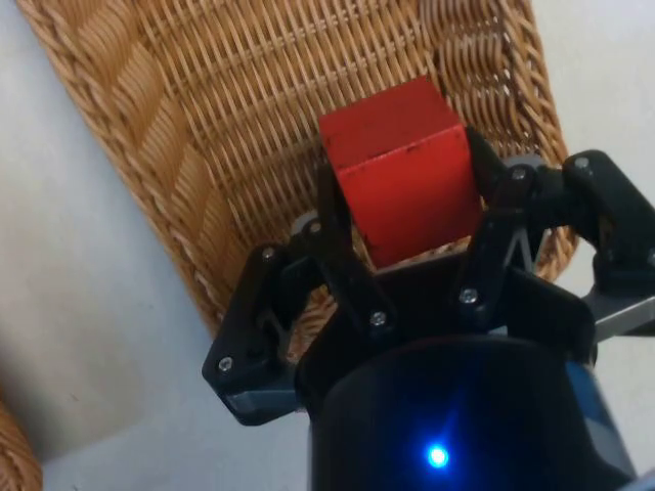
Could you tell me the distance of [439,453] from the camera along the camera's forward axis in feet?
0.34

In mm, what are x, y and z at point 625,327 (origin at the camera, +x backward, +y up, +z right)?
(-145, -17, 69)

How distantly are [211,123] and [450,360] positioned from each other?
0.22 meters

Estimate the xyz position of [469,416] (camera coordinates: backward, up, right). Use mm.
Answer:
(-108, -28, 24)

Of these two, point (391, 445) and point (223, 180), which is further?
point (223, 180)

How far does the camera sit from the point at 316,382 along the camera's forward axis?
13.9 cm

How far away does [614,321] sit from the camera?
144 mm

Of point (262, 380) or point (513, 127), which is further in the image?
point (513, 127)

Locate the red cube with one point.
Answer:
(400, 169)

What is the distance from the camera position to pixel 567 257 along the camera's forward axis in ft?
1.06

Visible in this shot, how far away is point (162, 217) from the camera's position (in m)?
0.27

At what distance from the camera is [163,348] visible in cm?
36.2

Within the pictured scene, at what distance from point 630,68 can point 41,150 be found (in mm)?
316

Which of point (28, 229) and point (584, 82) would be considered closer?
point (28, 229)

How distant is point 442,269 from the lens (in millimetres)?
155

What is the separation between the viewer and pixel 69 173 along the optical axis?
31.2 cm

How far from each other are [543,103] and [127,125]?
0.19m

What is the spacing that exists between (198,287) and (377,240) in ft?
0.33
